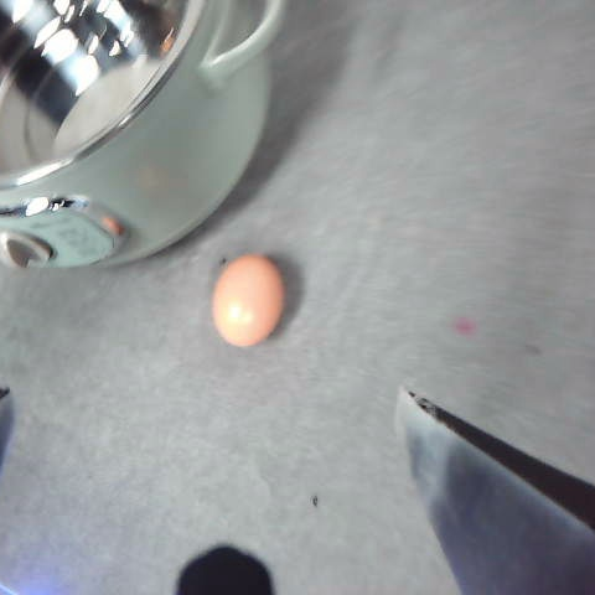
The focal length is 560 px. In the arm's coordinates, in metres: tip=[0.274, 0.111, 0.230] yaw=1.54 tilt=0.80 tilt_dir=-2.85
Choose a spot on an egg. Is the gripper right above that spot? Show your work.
Egg: pixel (248, 291)
Spot straight below the gripper: (329, 472)
Gap right in the picture: about -0.036 m
Gap up in the picture: about 0.103 m
Picture right, in the arm's axes = (cos(yaw), sin(yaw)) = (cos(1.54), sin(1.54)) = (0.031, 1.000)
Picture up, in the arm's axes = (-sin(yaw), cos(yaw)) = (-1.000, 0.031)
Move = gap right * picture right + gap up * picture up = -0.036 * (0.031, 1.000) + 0.103 * (-1.000, 0.031) = (-0.104, -0.033) m
Goal = tip + move = (0.274, 0.111) + (-0.104, -0.033) = (0.170, 0.078) m
Length of the move = sqrt((-0.104)^2 + (-0.033)^2) = 0.109 m
Lined up (within 0.02 m)? 0.109 >= 0.02, so no
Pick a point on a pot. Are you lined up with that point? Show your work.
Pot: pixel (41, 164)
Spot straight below the gripper: (329, 472)
Gap right in the picture: about -0.121 m
Gap up in the picture: about 0.145 m
Picture right, in the arm's axes = (cos(yaw), sin(yaw)) = (cos(1.54), sin(1.54)) = (0.031, 1.000)
Picture up, in the arm's axes = (-sin(yaw), cos(yaw)) = (-1.000, 0.031)
Move = gap right * picture right + gap up * picture up = -0.121 * (0.031, 1.000) + 0.145 * (-1.000, 0.031) = (-0.149, -0.117) m
Goal = tip + move = (0.274, 0.111) + (-0.149, -0.117) = (0.125, -0.006) m
Length of the move = sqrt((-0.149)^2 + (-0.117)^2) = 0.189 m
Lined up (within 0.02 m)? 0.189 >= 0.02, so no
